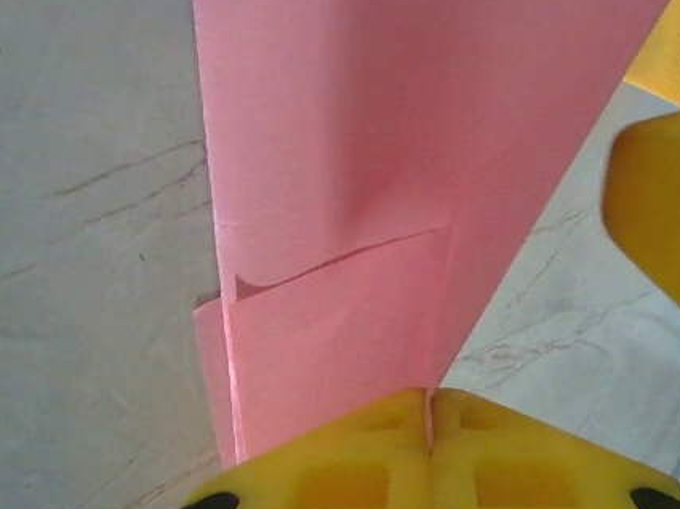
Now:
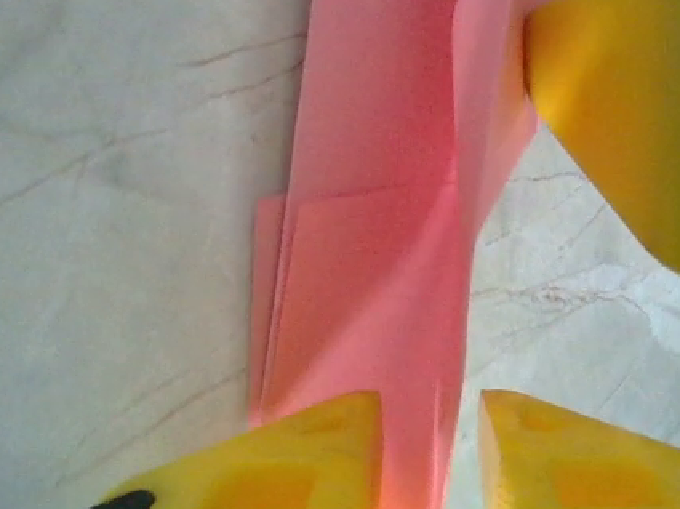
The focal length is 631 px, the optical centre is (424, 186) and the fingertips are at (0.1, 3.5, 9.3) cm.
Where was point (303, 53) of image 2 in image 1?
[195, 159]
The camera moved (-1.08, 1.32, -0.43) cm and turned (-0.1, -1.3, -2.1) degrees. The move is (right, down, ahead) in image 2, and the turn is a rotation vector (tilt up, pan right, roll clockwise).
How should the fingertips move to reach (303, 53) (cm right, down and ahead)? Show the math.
In image 1: (195, 159)
Lens distortion: small
With the camera's turn undone = (195, 159) rotated by (0.1, 1.3, 2.1) degrees = (212, 150)
Parallax in y = 150 − 53 = 97 px
Pixels from centre = 150 − 186 = -36 px
Depth = (focal length × move down − pixels from centre × move ahead) ÷ parallax = (631 × 1.32 − (-36) × (-0.43)) ÷ 97 = (832.92 − 15.48) ÷ 97 = 817.44 ÷ 97 = 8.4 cm
Right of the camera = (x − centre x) × depth ÷ focal length = (303 − 424) × 8.4 ÷ 631 = -1.6 cm
Down from the camera = (y − centre y) × depth ÷ focal length = (53 − 186) × 8.4 ÷ 631 = -1.8 cm
From the fingertips = (right, down, depth) − fingertips = (-1.6, -1.8, 8.4) − (0.1, 3.5, 9.3) = (-1.7, -5.3, -0.9) cm
Between the fingers? no
